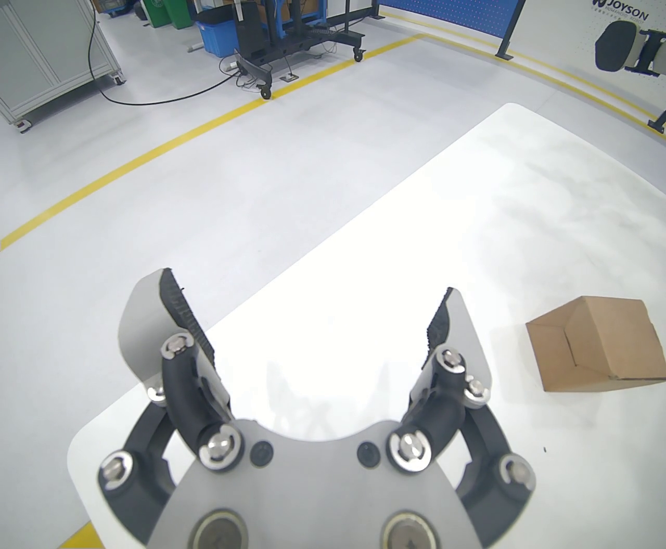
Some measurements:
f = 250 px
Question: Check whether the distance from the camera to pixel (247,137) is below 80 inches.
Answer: yep

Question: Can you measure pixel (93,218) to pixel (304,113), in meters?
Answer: About 1.405 meters, straight-line.

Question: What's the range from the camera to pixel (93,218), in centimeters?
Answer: Maybe 120.8 centimeters.

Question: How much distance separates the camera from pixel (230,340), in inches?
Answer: About 11.1 inches.

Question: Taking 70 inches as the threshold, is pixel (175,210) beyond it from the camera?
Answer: nope

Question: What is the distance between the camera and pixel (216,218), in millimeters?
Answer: About 1202 millimeters from the camera.

